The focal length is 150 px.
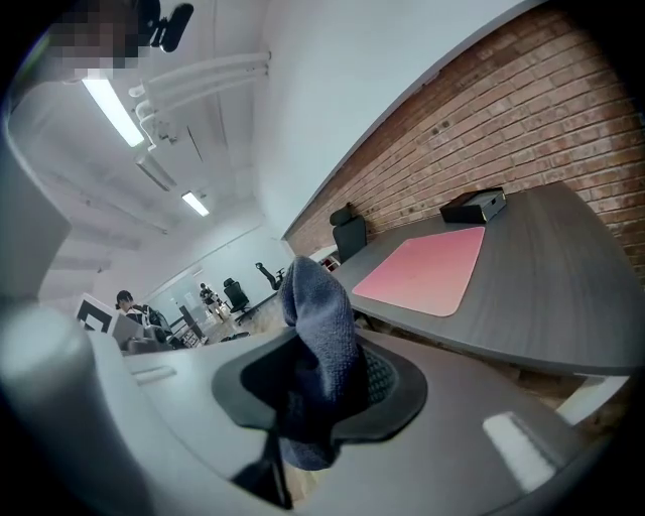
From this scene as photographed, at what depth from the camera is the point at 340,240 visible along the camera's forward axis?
5.362ft

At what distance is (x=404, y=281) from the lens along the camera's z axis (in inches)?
18.25

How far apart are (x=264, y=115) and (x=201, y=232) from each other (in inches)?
143.05

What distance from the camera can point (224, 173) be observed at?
2.629 meters

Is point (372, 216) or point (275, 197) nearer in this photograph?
point (372, 216)

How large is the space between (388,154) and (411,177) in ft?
0.730

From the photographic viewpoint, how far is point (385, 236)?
1.091 meters

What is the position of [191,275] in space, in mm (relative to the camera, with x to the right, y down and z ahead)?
(-3810, 655, 3567)

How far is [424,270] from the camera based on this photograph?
0.446m

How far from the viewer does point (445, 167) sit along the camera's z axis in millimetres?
643

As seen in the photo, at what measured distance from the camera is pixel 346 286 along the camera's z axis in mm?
684

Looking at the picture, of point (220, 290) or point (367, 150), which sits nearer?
point (367, 150)

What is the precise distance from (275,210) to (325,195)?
1774mm

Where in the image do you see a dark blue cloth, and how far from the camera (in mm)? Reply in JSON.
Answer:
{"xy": [314, 332], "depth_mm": 81}

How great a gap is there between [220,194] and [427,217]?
419.5cm

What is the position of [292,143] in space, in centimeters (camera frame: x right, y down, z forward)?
(-33.5, -115.8, 140.1)

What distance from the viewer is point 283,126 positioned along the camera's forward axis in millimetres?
1331

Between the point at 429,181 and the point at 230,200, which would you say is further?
the point at 230,200
